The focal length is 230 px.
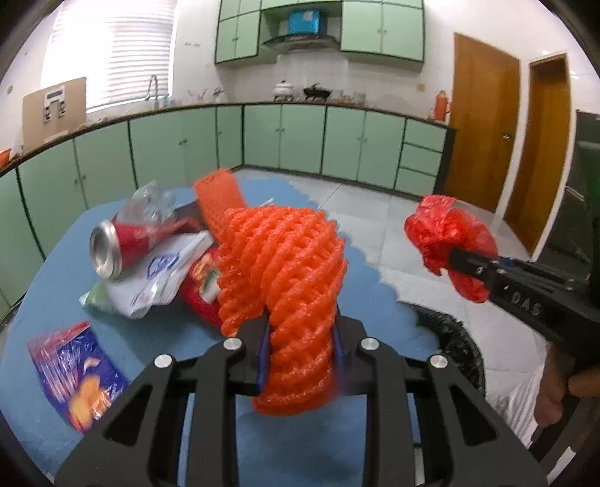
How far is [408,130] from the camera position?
5.488ft

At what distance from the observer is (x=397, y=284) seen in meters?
1.010

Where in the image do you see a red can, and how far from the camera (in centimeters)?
[113, 247], 14.3 centimeters

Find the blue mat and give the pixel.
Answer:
[49,285]

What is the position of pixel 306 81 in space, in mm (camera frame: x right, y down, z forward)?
(50, -1930, 2200)

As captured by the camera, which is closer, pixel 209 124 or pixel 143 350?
pixel 143 350

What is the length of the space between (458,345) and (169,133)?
2.029m

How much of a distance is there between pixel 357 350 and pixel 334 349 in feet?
0.042

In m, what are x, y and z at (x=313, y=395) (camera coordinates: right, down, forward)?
(0.004, 0.060, 0.079)

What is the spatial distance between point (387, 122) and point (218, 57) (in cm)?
213.7

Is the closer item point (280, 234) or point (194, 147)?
point (280, 234)

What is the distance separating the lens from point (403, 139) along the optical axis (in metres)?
1.736

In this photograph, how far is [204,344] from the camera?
17.6cm

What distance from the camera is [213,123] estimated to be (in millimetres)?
1823

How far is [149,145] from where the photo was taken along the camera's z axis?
128.6 cm

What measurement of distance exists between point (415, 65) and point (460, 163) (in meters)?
1.189

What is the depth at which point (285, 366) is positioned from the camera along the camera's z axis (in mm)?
81

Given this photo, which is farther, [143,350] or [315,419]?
[143,350]

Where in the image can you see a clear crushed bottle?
(150, 202)

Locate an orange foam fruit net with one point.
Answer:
(285, 262)

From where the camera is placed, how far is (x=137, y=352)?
155 mm
